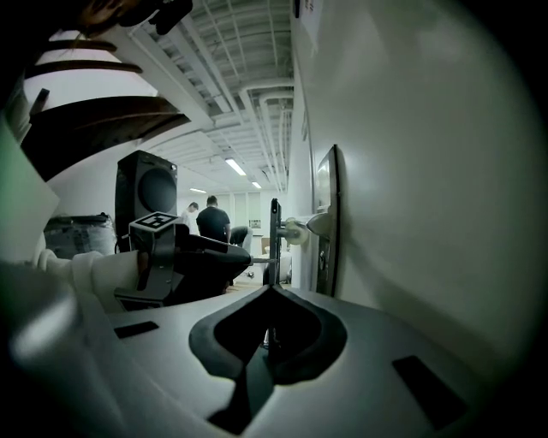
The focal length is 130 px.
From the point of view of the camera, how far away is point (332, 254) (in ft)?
0.655

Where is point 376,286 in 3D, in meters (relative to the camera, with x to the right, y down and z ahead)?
(0.103, 0.065, 0.100)

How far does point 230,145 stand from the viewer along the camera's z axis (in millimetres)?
2440

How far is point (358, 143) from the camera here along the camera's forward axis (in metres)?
0.123

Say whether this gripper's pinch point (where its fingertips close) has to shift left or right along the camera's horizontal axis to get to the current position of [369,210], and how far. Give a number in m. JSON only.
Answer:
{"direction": "right", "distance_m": 0.109}

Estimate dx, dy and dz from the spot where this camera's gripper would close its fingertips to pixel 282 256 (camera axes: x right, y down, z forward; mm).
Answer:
(200, 609, 2257)

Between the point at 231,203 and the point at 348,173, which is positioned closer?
the point at 348,173

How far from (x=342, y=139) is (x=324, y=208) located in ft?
0.383

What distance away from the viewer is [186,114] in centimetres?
117.0

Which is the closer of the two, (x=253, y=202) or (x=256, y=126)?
(x=256, y=126)

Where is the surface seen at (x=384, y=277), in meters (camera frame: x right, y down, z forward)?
(0.102, 0.052, 0.090)

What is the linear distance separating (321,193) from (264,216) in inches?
200.55

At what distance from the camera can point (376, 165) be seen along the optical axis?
10.0 cm

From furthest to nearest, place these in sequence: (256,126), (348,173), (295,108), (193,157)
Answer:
(193,157) > (256,126) > (295,108) > (348,173)

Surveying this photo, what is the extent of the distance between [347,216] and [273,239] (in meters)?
0.437

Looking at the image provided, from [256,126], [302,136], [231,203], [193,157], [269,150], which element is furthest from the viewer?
[231,203]

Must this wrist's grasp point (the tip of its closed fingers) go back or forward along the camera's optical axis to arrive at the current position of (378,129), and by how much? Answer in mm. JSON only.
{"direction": "back", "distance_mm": 21}

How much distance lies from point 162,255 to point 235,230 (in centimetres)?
287.4

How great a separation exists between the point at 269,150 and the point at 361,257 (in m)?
2.709

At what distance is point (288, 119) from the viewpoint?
1.539 metres

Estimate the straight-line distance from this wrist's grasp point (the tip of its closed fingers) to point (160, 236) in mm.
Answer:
141

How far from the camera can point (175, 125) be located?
4.409 feet

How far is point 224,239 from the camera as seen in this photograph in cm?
203.4

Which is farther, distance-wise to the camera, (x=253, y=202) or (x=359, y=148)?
(x=253, y=202)

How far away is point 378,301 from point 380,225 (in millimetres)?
74

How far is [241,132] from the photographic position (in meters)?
2.070

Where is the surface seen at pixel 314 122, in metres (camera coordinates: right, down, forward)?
(0.107, -0.250, 0.275)
